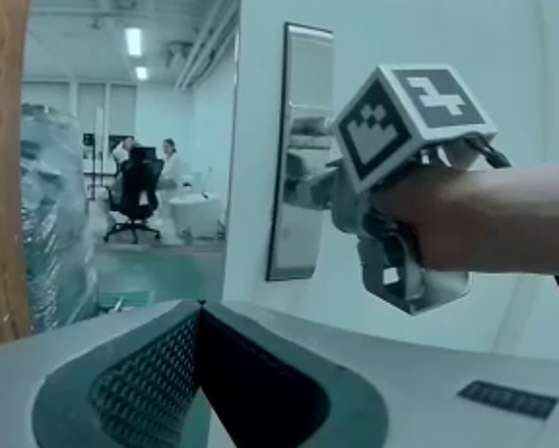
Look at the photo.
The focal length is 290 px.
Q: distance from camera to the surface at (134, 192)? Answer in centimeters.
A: Around 286.7 cm.
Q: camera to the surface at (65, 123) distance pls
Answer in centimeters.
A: 73.5 cm.
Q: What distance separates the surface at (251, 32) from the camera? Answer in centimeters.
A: 28.2 cm.
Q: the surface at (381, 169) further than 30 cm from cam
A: no
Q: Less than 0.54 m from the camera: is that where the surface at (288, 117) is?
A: yes
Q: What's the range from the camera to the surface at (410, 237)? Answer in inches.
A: The surface at (410, 237) sits about 8.5 in away.
